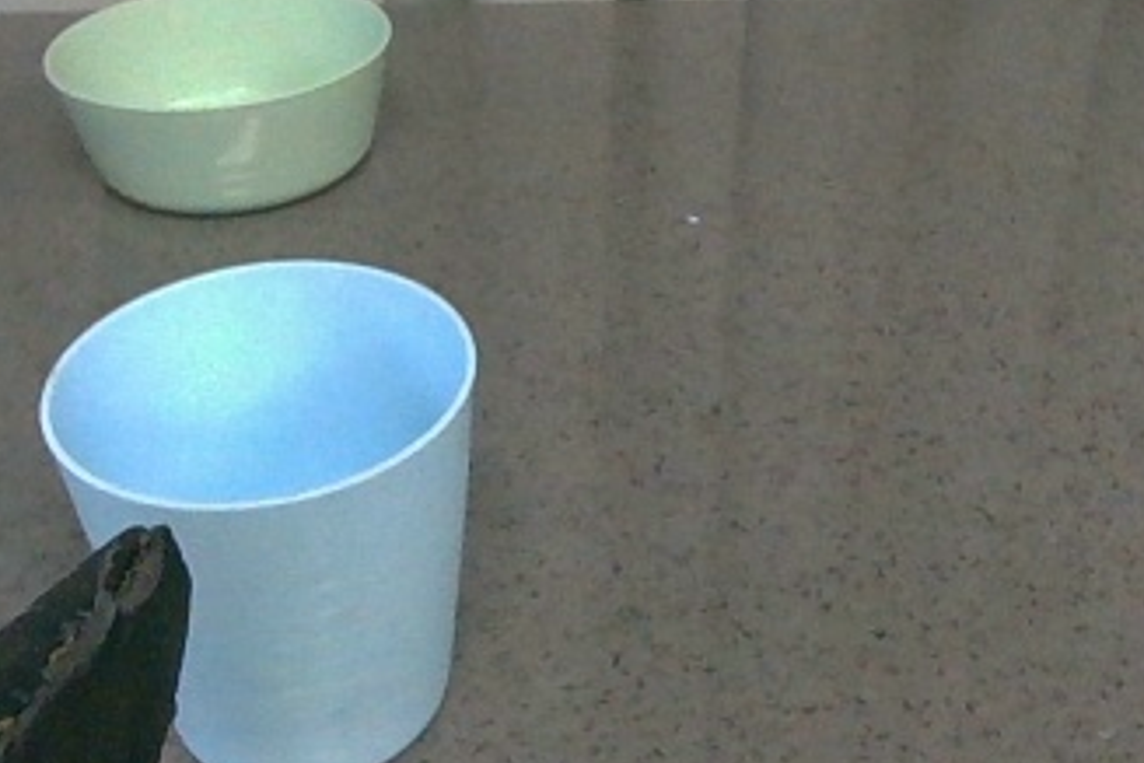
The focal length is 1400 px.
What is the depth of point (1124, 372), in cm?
39.0
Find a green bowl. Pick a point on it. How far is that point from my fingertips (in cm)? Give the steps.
Where the fingertips would meet: pixel (705, 554), depth ≈ 10.0 cm
Green bowl: pixel (180, 127), depth ≈ 44.2 cm
Forward = object depth − fingertip depth = 44.2 − 10.0 = 34.2 cm
Right of the fingertips ≈ -14.0 cm
Down from the fingertips ≈ -5.8 cm
Distance = √(forward² + right² + down²) = √(34.2² + (-14.0)² + (-5.8)²) = 37.4 cm
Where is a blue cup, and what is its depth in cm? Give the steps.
Pixel: (271, 414)
Opposite edges: (213, 275), (405, 745)
Size in pixels = √((405 − 213)² + (745 − 275)²) = 508 px
Actual size ≈ 10.1 cm
Depth = focal length × actual size / size in pixels = 1400 × 10.1 / 508 = 27.8 cm
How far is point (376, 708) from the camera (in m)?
0.263
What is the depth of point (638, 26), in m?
0.618
